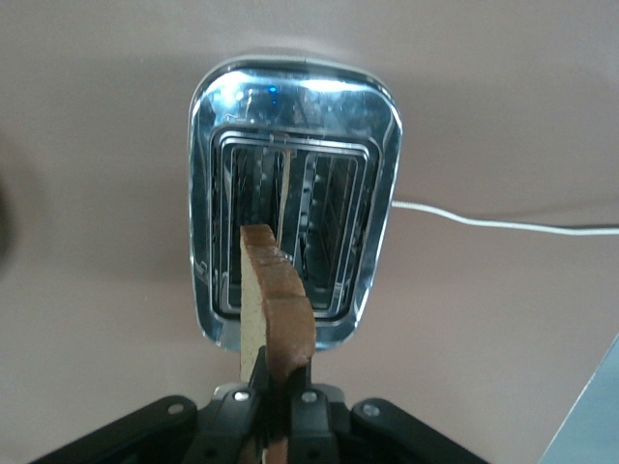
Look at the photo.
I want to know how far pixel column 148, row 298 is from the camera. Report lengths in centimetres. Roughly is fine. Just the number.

52

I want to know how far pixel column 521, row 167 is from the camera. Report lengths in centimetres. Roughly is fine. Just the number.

48

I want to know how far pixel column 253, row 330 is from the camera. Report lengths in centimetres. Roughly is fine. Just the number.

17

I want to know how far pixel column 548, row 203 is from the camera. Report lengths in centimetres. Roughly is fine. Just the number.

51

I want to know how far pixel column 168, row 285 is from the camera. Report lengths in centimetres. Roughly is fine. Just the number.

52

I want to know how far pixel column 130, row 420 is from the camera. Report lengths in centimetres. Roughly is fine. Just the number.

11

